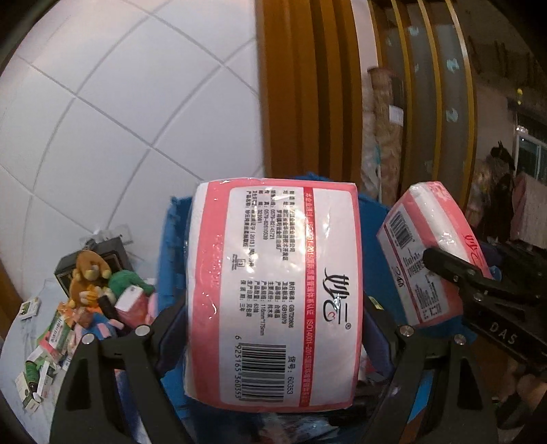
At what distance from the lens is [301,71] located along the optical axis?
2.020ft

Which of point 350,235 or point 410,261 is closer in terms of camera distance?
point 350,235

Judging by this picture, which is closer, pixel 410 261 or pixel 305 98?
pixel 410 261

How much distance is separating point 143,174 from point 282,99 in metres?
0.580

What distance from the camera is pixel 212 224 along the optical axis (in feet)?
0.298

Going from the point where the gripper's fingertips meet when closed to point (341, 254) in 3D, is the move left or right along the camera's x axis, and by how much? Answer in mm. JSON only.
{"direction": "right", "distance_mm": 30}

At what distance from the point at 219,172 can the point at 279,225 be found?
2.509ft

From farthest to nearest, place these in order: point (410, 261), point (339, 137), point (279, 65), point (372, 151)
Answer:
point (372, 151), point (339, 137), point (279, 65), point (410, 261)

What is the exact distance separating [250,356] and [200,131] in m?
0.786

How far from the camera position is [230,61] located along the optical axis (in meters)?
0.608

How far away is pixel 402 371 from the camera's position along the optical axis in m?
0.048

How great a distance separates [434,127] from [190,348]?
1.408m

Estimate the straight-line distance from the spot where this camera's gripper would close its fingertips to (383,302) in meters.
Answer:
0.361

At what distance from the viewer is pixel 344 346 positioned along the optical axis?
2.94 inches

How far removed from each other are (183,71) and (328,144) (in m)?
0.654

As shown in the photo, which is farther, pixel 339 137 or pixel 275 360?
pixel 339 137

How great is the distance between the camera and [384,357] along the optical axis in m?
0.063

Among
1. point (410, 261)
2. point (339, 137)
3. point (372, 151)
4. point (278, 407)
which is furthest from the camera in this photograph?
point (372, 151)

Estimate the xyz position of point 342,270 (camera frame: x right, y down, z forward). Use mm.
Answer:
(29, 17, 83)

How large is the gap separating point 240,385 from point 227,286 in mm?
45

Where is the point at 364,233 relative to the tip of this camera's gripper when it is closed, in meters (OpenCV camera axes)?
(0.196, -0.029, 0.287)

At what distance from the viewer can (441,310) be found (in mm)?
107

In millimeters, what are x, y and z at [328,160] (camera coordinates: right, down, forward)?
(238, -299, 839)

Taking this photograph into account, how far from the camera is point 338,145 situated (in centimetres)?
82.1

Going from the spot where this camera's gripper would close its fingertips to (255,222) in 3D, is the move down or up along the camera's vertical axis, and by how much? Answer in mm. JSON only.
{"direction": "up", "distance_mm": 38}

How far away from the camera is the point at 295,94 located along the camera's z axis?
0.675 meters

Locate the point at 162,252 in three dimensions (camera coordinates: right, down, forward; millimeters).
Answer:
(-167, 34, 287)
